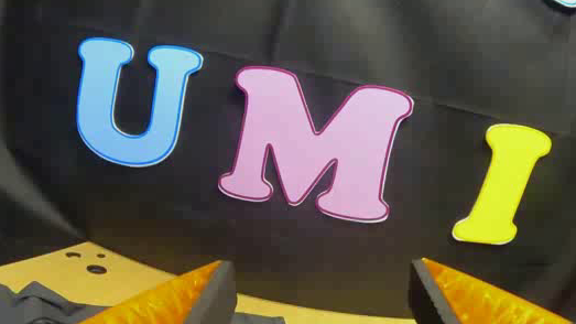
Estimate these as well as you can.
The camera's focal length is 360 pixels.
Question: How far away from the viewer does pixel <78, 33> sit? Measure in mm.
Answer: 682 mm

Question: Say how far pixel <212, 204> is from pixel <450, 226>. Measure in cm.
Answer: 53 cm

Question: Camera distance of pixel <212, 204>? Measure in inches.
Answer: 30 in

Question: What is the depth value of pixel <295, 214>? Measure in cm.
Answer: 75 cm

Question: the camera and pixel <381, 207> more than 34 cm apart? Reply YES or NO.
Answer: YES

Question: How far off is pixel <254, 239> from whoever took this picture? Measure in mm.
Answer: 786 mm

